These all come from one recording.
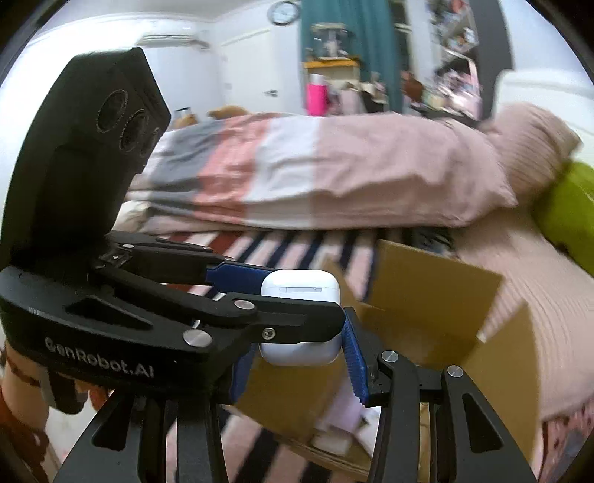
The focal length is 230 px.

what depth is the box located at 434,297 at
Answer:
Maybe 0.18 m.
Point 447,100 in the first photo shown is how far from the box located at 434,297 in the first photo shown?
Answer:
It comes to 1.54 m.
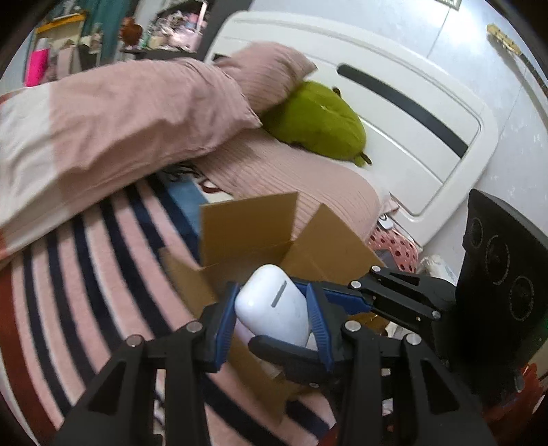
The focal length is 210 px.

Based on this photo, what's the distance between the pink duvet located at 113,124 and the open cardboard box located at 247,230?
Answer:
It's about 0.32 m.
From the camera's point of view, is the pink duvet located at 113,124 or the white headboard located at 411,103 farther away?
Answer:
The white headboard is the more distant one.
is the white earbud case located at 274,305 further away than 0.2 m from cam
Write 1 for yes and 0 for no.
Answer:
0
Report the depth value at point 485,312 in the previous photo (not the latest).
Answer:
The depth is 0.15 m.
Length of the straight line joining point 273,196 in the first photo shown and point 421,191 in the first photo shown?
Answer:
Around 0.31 m.
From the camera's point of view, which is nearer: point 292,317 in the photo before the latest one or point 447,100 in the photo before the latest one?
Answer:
Should be point 292,317 in the photo before the latest one.
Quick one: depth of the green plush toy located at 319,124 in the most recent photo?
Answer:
Close to 0.52 m.
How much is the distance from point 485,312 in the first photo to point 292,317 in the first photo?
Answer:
My estimate is 0.20 m.
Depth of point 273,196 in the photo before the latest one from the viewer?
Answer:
It's 0.50 m away.
